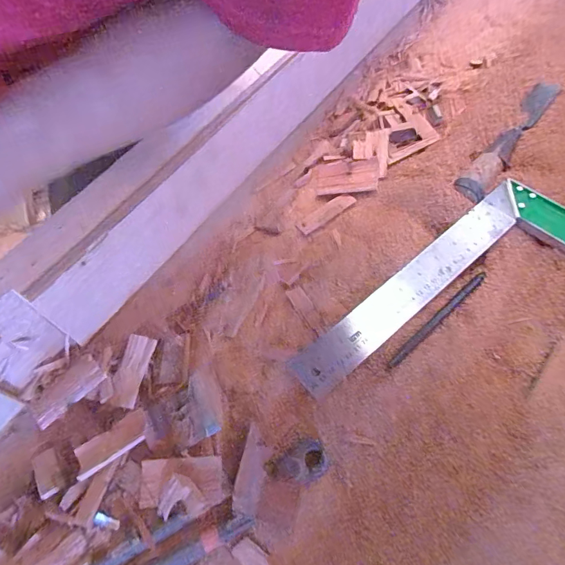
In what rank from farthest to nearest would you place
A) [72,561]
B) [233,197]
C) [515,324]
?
[233,197]
[515,324]
[72,561]

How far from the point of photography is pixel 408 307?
15.08 inches

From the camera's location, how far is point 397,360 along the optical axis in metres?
0.362

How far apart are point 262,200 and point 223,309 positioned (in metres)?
0.157

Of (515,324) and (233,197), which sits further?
(233,197)

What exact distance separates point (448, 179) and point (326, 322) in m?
0.205

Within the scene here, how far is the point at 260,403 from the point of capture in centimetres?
35.3

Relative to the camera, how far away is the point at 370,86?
0.603 metres

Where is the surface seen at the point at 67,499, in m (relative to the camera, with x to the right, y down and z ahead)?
(-0.165, 0.166, 0.329)

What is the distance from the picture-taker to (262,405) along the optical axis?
35.2 cm

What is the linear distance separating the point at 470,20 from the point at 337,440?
2.332ft

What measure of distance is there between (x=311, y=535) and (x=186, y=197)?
0.314 metres

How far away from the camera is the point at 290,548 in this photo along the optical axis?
30.7 centimetres

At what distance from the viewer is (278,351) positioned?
38.3 cm

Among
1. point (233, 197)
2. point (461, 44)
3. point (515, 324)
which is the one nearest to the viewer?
point (515, 324)

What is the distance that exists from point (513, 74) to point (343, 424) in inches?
21.72

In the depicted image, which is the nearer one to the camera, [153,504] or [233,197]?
[153,504]

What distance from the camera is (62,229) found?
342mm

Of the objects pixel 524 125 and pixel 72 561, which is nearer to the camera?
pixel 72 561

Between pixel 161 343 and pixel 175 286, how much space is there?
79 millimetres

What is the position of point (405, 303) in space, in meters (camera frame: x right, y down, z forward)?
(0.110, 0.019, 0.386)

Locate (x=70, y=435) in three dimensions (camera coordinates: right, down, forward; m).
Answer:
(-0.185, 0.134, 0.374)

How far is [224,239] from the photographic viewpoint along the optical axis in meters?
0.487
